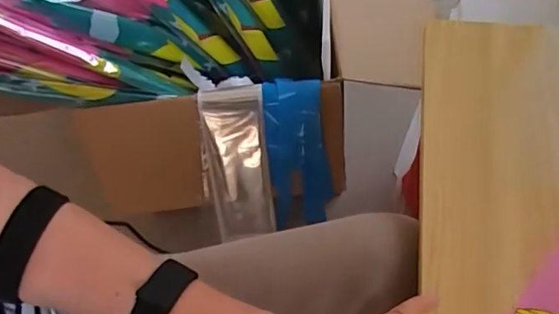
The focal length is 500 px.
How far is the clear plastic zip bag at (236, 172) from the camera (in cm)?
80.8
